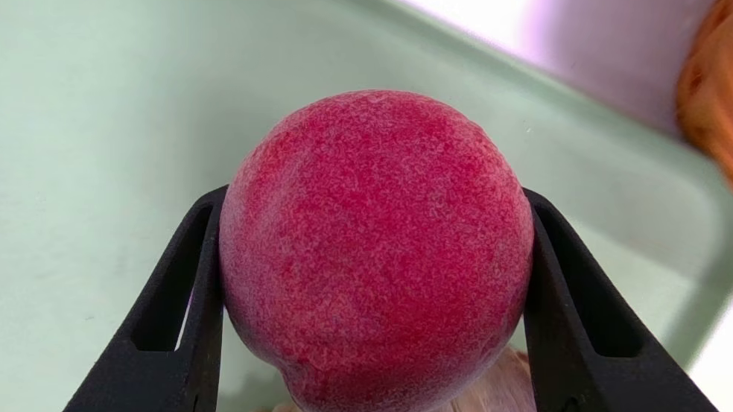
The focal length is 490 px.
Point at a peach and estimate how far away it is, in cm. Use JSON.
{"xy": [378, 214], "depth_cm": 8.7}
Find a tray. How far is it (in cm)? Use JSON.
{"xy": [70, 82], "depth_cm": 19.7}
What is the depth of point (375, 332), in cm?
8.4
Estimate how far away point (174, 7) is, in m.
0.193
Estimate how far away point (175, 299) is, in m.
0.095
